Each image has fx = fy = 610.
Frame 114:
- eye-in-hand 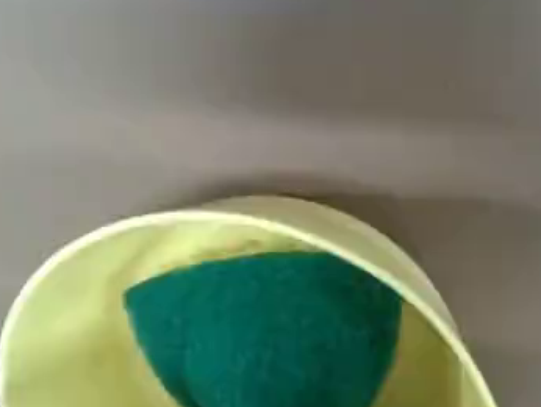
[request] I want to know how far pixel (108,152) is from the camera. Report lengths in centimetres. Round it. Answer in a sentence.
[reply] Pixel (108,152) has a depth from the camera of 17 cm.
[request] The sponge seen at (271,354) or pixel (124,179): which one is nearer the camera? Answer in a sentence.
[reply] Comparing how far the sponge seen at (271,354) and pixel (124,179) are from the camera, the nearer is the sponge seen at (271,354).
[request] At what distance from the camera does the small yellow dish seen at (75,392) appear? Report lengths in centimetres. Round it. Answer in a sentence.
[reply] The small yellow dish seen at (75,392) is at a depth of 16 cm.
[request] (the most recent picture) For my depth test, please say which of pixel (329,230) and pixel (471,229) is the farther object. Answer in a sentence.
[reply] Of pixel (329,230) and pixel (471,229), the more remote from the camera is pixel (471,229).
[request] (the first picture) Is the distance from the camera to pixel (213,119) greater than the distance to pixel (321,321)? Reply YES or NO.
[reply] YES.
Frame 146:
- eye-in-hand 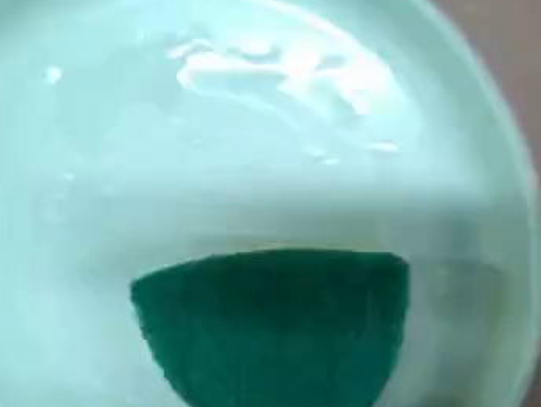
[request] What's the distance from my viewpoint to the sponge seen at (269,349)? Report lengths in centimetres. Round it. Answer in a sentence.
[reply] From where the picture was taken, the sponge seen at (269,349) is about 13 cm away.
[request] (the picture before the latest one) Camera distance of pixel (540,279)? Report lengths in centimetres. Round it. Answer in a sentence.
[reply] Pixel (540,279) lies at roughly 15 cm from the camera.
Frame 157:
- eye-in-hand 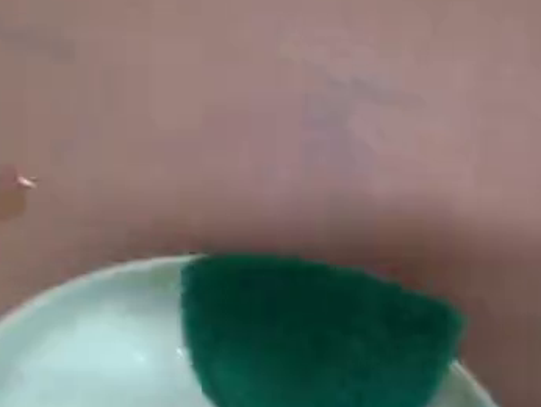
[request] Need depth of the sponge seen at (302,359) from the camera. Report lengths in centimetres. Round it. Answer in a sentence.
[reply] The depth of the sponge seen at (302,359) is 13 cm.
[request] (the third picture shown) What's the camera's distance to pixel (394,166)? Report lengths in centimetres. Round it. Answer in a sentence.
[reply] Relative to the camera, pixel (394,166) sits at a depth of 16 cm.
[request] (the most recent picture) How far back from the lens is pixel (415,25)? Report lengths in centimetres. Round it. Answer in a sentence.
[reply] The camera sees pixel (415,25) at a depth of 16 cm.
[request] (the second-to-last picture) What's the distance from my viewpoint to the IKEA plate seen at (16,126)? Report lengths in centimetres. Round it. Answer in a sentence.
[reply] The IKEA plate seen at (16,126) is at a depth of 18 cm.
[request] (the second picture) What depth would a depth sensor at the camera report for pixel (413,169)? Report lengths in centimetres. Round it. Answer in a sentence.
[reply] From where the picture was taken, pixel (413,169) is about 16 cm away.
